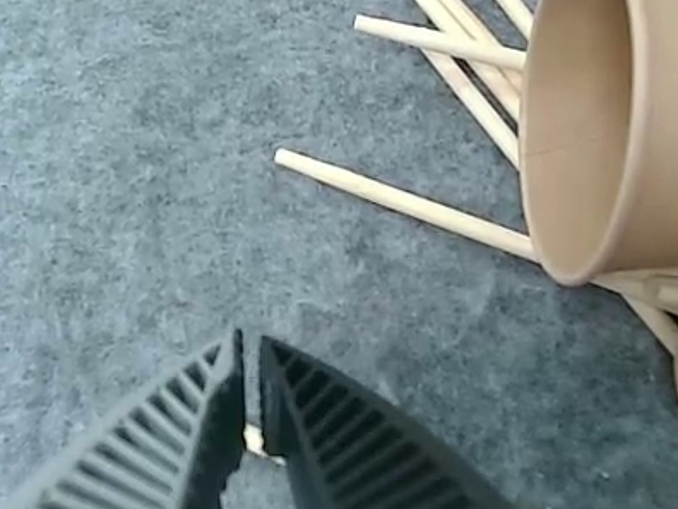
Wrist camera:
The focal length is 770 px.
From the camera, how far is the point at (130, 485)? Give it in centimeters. Its depth is about 9.3 centimeters.
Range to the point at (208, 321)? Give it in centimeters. It's 19.9 centimeters away.
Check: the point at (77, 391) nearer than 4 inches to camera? No.
